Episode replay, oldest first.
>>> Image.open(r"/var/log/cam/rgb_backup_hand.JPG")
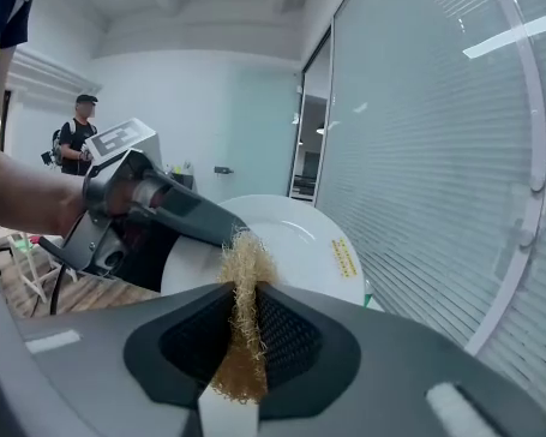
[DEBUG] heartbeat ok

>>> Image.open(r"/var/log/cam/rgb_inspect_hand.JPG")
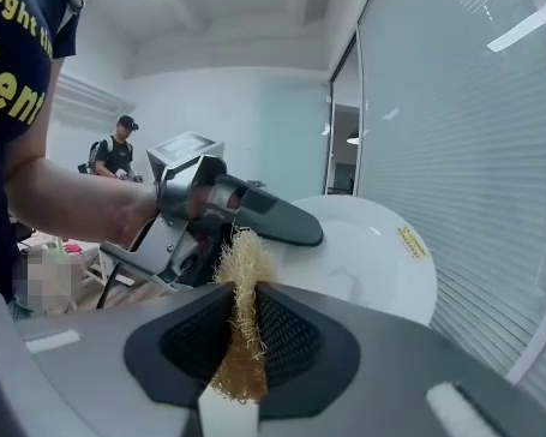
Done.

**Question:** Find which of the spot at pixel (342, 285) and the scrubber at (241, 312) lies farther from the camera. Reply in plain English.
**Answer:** When the spot at pixel (342, 285) and the scrubber at (241, 312) are compared by camera distance, the farther is the spot at pixel (342, 285).

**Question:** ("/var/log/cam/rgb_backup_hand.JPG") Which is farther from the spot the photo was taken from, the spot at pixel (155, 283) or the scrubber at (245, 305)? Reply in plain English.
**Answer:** Of the pair the spot at pixel (155, 283) and the scrubber at (245, 305), the one farther out is the spot at pixel (155, 283).

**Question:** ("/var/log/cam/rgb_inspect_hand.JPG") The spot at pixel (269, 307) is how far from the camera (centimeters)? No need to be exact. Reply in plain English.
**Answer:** Seen from the camera, the spot at pixel (269, 307) lies at a depth of 9 centimeters.

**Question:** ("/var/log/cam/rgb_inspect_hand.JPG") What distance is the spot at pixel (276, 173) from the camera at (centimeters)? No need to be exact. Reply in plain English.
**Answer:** By my estimate, the spot at pixel (276, 173) is 205 centimeters from the camera.

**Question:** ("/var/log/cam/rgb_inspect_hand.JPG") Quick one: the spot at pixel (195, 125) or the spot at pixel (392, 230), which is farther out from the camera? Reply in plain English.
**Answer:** Seen from the camera, of the spot at pixel (392, 230) and the spot at pixel (195, 125) the further one is the spot at pixel (195, 125).

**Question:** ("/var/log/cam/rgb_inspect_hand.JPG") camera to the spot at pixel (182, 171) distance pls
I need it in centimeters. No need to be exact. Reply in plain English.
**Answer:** The spot at pixel (182, 171) has a depth from the camera of 13 centimeters.

